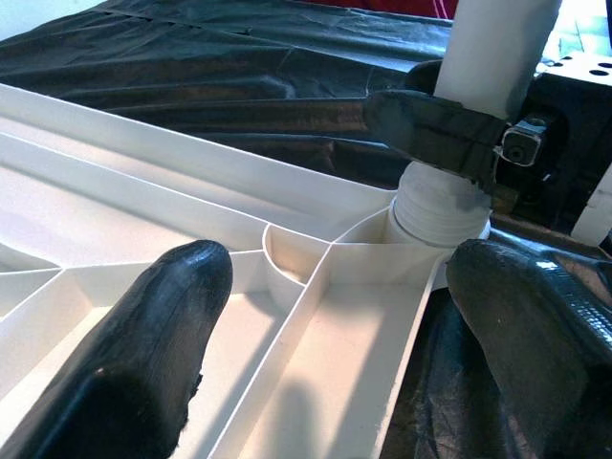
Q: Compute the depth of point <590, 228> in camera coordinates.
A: 12.9 cm
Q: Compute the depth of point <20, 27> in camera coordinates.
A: 50.1 cm
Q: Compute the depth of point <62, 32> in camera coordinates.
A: 52.3 cm
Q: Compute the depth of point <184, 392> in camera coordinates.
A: 7.1 cm
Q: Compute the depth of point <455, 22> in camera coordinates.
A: 13.2 cm
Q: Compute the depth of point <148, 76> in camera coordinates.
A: 43.2 cm
